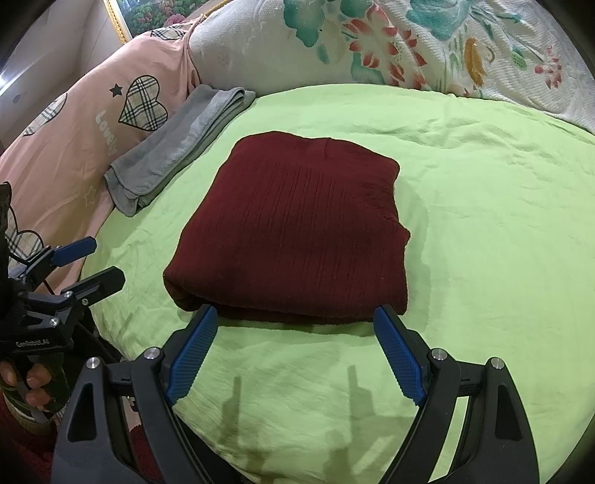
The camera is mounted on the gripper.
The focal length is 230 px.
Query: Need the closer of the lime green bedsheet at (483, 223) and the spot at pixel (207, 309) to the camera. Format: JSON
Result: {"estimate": "spot at pixel (207, 309)"}
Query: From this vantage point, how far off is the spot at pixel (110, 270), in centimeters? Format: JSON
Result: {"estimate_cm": 12.0}
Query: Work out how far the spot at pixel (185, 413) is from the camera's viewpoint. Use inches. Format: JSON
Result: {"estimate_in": 6.4}
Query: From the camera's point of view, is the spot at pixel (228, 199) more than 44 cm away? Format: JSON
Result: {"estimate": false}
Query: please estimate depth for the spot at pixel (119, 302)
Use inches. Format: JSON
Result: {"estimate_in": 11.0}
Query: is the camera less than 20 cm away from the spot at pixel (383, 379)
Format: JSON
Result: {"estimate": true}
